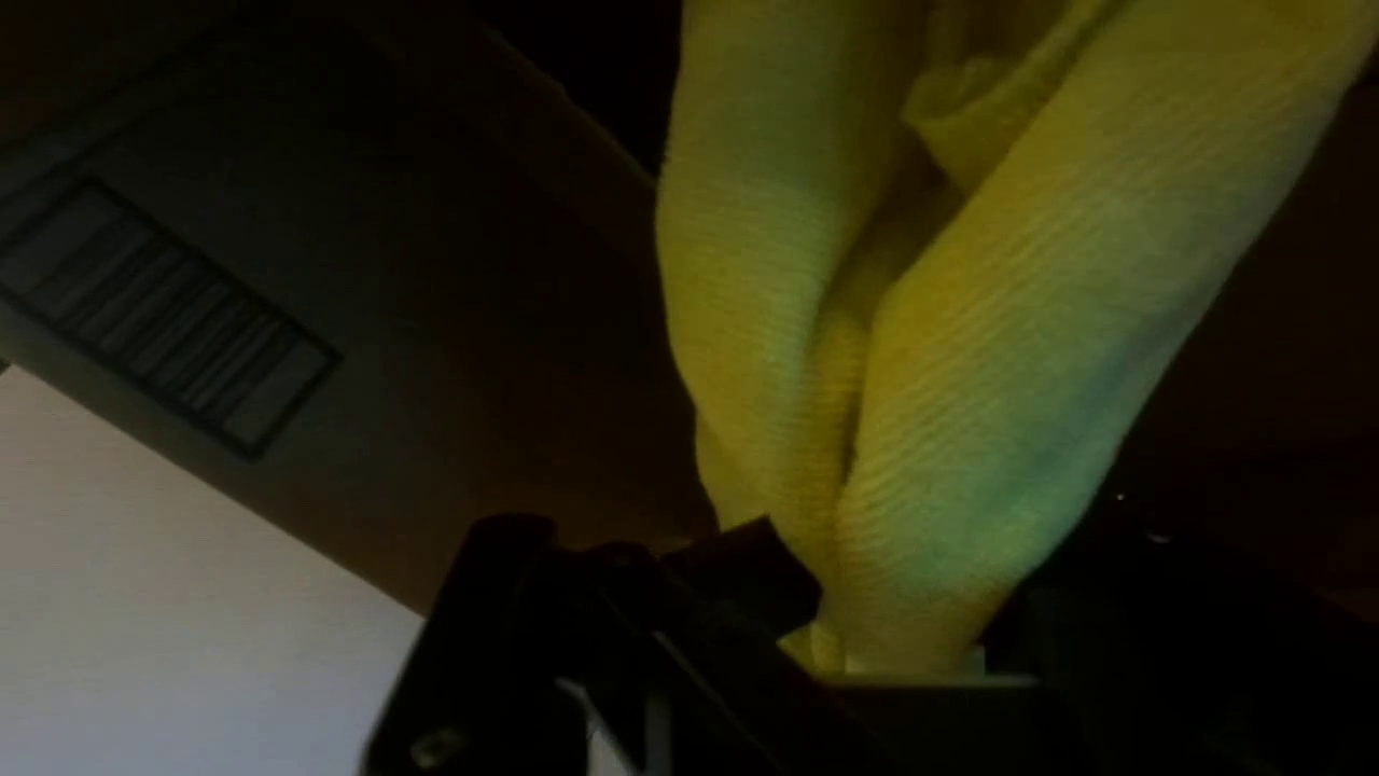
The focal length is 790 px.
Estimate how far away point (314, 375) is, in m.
0.231
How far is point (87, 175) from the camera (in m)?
0.208
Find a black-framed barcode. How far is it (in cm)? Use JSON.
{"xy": [172, 323], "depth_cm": 21.3}
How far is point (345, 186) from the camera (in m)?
0.252
